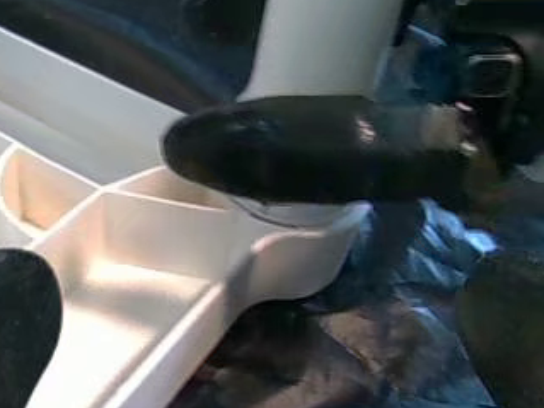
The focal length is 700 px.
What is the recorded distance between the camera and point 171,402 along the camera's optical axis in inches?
7.35

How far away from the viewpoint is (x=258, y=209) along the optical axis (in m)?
0.20

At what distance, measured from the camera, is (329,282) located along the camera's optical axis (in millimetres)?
232

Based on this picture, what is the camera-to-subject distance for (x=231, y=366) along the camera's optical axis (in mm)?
202

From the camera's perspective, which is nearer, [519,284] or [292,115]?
[519,284]

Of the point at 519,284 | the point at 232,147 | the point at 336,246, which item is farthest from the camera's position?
the point at 336,246

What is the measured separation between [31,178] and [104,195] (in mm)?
25

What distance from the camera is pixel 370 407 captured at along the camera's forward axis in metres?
0.20

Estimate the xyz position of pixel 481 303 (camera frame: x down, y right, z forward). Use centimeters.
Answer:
(1.4, 2.8, 9.8)

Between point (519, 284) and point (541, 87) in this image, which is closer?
point (519, 284)

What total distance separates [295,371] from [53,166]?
93 mm

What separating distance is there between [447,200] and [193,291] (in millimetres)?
79

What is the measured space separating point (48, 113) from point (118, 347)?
9.8 cm

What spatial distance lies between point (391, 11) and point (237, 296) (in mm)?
89

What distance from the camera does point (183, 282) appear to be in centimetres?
21.1

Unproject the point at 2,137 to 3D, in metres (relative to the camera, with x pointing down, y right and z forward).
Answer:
(-0.020, -0.082, 0.207)

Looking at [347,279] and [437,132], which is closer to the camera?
[437,132]

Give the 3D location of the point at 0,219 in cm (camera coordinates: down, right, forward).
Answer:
(0.4, -7.7, 19.1)

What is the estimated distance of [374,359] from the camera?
0.21 meters

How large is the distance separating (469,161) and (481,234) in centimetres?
11.4

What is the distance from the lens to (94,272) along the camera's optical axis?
204 mm

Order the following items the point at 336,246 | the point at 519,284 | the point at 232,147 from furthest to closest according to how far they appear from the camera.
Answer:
the point at 336,246 > the point at 232,147 > the point at 519,284

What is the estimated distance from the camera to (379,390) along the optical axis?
0.21 metres
